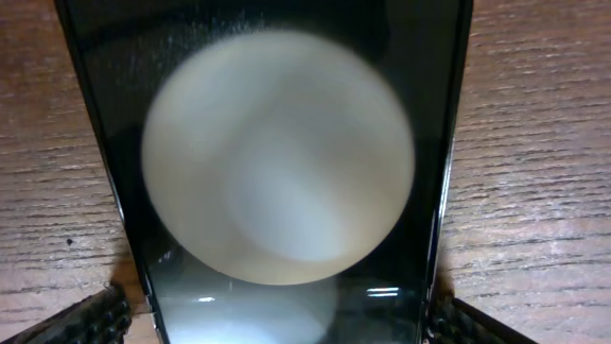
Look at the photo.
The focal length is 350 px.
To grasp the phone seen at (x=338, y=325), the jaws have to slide right.
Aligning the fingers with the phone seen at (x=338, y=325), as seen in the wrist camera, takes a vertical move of 4 millimetres down.
